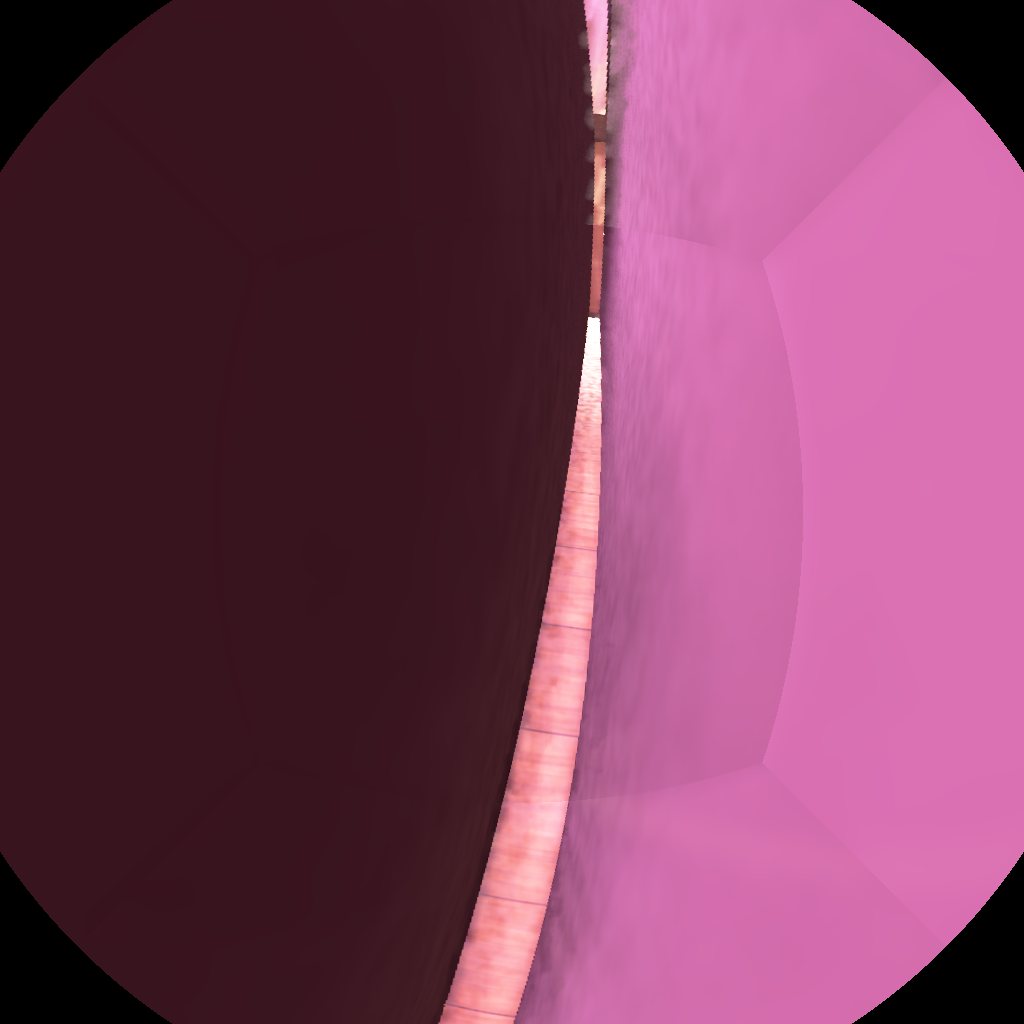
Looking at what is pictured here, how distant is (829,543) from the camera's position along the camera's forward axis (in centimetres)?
12.5

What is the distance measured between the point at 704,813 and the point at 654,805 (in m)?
0.11

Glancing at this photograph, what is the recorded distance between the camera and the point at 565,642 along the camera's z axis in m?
1.20

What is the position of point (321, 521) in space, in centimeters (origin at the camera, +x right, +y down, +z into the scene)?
(-4.5, 0.2, 8.0)

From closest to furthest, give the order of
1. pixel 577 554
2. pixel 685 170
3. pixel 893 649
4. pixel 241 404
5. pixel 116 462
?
pixel 116 462
pixel 241 404
pixel 893 649
pixel 685 170
pixel 577 554

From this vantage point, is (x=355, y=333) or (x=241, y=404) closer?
(x=241, y=404)

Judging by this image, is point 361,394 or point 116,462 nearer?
point 116,462

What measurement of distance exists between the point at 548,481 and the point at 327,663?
2.214 ft

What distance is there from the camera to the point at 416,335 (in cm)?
11.2

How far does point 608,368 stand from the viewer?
208.4 centimetres

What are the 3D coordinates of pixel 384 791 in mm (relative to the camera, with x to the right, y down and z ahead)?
(-54, 117, 118)

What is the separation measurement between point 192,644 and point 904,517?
0.20 meters

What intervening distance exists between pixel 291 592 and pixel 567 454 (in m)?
1.64

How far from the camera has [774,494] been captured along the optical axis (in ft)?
0.60

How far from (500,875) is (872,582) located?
1064 mm

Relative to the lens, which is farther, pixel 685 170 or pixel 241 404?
pixel 685 170

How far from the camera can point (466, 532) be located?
0.674ft

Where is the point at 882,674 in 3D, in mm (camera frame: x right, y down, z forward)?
(131, 57, 74)

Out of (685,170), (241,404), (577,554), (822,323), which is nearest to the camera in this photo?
(241,404)

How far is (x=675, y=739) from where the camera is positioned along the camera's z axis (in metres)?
0.26

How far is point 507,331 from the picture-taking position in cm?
23.5

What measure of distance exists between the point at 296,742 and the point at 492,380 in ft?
0.68

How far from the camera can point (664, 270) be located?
0.51 m
